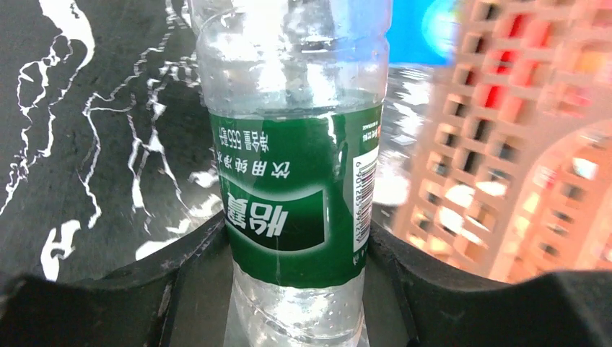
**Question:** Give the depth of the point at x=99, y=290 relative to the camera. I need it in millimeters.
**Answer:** Depth: 46mm.

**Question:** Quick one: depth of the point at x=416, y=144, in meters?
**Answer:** Close to 0.234m.

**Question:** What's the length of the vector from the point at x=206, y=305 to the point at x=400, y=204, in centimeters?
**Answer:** Roughly 18.4cm in a straight line.

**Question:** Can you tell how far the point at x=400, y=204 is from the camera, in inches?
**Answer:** I'd estimate 9.6in.

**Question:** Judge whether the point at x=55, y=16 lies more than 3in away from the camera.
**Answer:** yes

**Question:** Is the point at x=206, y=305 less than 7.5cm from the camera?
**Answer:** no

